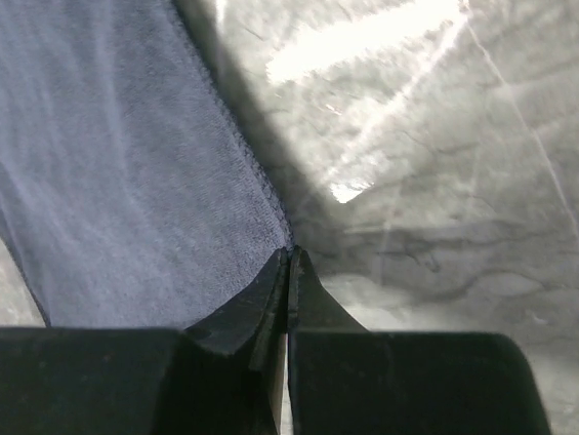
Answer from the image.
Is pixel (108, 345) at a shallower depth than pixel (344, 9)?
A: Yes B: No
A
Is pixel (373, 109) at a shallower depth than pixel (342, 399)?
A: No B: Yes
A
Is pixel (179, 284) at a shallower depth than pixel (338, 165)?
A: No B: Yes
A
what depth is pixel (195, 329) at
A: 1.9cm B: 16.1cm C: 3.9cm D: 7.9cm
D
